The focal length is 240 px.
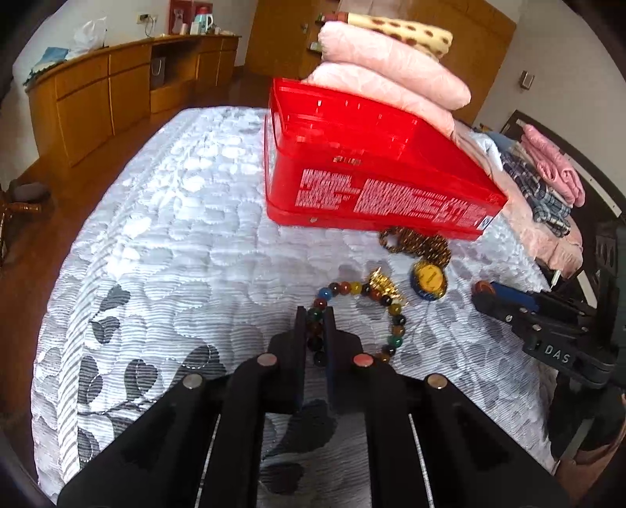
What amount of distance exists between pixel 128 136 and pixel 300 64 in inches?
115.93

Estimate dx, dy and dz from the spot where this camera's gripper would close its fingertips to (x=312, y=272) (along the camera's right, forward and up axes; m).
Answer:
(-0.002, 0.025, 0.025)

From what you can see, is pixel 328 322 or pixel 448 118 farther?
pixel 448 118

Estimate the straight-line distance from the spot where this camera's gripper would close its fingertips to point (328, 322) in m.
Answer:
0.029

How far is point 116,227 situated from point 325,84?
922 millimetres

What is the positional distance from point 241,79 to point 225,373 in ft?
11.176

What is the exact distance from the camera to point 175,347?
0.101m

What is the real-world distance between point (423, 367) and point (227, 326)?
0.119 meters

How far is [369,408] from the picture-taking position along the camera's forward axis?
55mm

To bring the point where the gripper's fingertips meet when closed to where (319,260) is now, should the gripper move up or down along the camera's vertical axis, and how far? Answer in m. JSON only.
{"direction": "up", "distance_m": 0.032}

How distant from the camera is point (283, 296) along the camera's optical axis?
0.455 ft

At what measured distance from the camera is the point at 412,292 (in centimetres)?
16.6

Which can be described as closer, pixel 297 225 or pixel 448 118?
pixel 297 225

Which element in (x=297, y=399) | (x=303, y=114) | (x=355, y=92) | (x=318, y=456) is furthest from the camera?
(x=355, y=92)

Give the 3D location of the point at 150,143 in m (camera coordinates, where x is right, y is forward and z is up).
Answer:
(-0.192, 0.211, 0.133)

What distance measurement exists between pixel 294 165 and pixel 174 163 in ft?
0.464

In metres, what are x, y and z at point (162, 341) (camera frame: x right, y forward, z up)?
(-0.079, 0.100, -0.044)

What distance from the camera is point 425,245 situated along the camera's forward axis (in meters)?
0.194

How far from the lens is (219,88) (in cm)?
194.4

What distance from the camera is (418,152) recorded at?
0.345 metres

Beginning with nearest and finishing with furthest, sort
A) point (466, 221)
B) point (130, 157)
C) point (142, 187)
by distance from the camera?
point (142, 187), point (466, 221), point (130, 157)

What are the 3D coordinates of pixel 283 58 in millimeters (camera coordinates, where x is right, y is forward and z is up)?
(-481, 2733, 3036)

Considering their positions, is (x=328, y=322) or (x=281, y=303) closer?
(x=328, y=322)

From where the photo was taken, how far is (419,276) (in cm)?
17.1

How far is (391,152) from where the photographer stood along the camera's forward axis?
350 millimetres

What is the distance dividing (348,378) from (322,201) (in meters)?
0.122

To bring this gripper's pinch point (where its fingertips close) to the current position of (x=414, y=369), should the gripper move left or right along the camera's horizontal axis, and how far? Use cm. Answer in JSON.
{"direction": "right", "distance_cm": 6.1}
